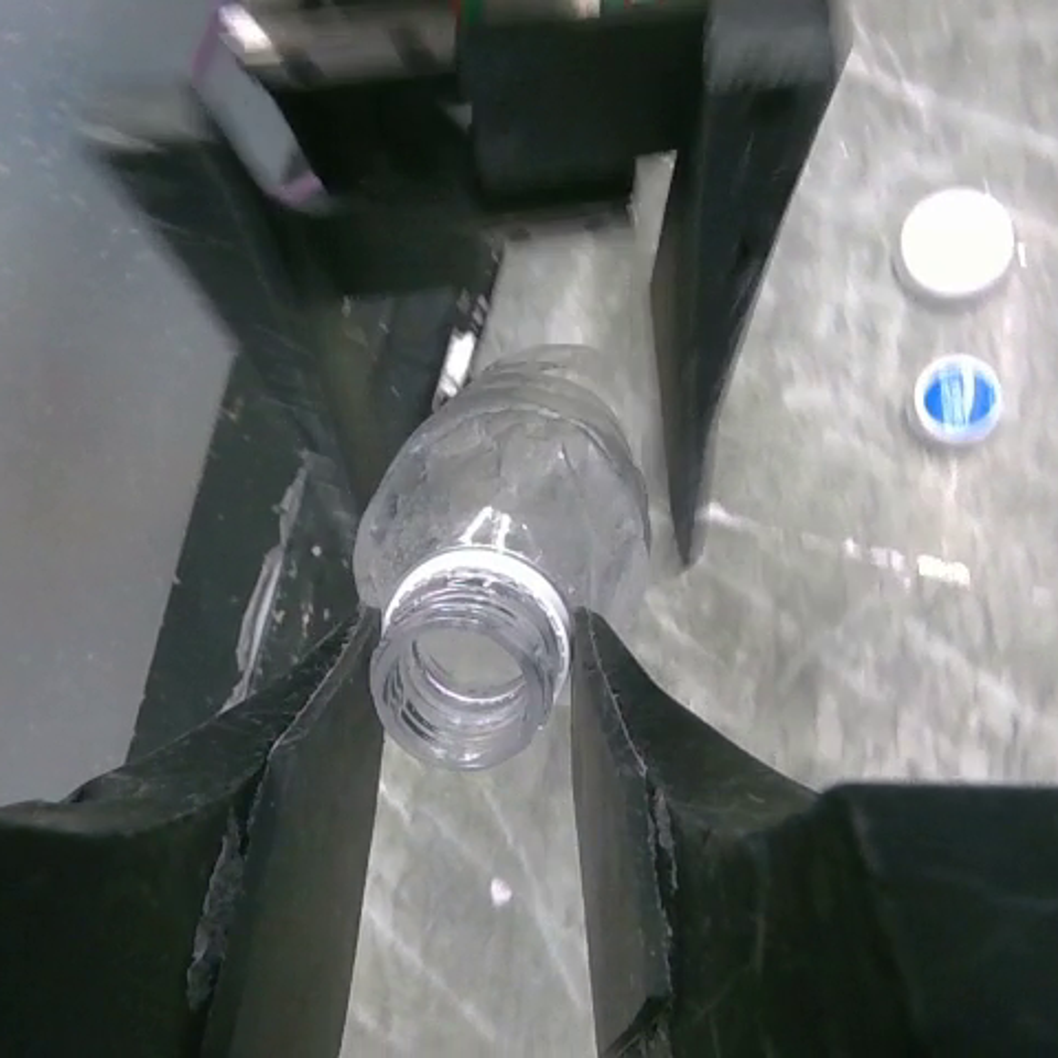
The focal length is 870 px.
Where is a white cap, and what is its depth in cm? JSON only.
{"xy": [959, 232], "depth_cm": 32.3}
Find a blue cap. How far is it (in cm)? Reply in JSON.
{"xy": [959, 386], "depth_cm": 31.3}
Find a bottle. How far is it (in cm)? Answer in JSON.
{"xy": [503, 523], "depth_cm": 15.9}
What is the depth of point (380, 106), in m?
0.17
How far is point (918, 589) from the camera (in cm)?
32.4
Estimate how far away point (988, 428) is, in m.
0.32
